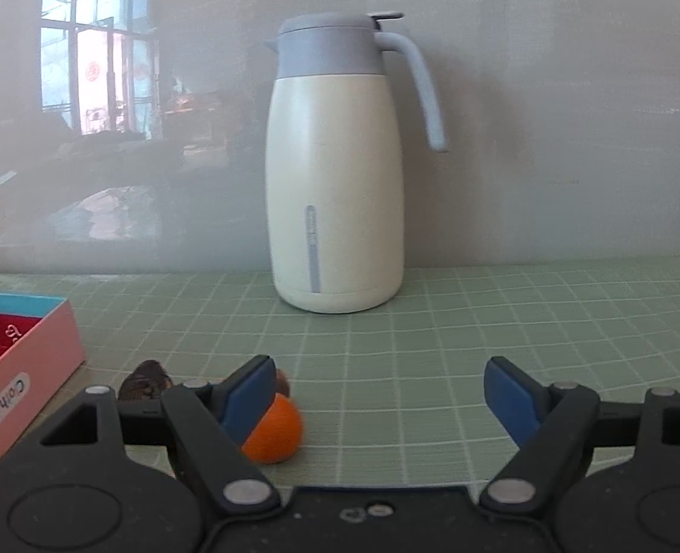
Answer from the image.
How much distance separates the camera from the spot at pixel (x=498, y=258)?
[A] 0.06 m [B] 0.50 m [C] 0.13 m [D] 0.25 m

[B] 0.50 m

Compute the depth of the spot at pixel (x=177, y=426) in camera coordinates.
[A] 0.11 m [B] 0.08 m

[B] 0.08 m

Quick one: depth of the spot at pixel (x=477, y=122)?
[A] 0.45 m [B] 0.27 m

[A] 0.45 m

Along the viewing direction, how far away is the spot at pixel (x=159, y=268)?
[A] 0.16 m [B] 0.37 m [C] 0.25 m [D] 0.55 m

[D] 0.55 m

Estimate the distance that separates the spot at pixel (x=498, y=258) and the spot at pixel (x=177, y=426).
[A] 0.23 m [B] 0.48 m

[B] 0.48 m

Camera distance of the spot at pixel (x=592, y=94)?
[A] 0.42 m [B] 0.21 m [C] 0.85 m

[A] 0.42 m

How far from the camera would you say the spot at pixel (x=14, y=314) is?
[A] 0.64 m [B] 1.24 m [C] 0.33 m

[C] 0.33 m

